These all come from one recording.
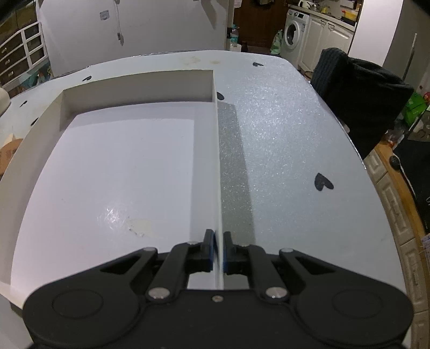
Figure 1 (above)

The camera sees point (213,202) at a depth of 19.1 centimeters.
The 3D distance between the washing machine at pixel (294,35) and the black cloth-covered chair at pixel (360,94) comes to 235.4 centimeters.
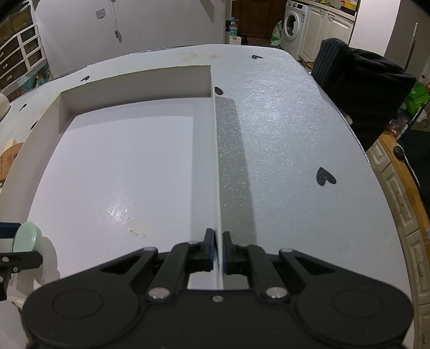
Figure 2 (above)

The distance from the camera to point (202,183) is 20.1 centimeters.
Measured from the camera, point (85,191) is 19.3 centimeters away.
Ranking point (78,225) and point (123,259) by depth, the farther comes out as point (78,225).
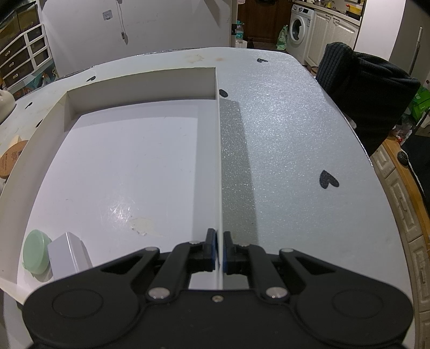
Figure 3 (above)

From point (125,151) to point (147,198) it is 8.1 centimeters.
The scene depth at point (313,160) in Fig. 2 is 22.3 centimeters.
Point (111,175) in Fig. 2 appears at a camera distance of 20.5 centimeters.
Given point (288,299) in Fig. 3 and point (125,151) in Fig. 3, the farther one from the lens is point (125,151) in Fig. 3.
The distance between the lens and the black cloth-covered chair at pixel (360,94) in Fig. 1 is 35.5 centimeters.
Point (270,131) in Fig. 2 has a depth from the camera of 24.6 centimeters.
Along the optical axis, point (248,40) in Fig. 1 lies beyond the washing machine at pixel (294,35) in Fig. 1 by 56.1 centimeters.
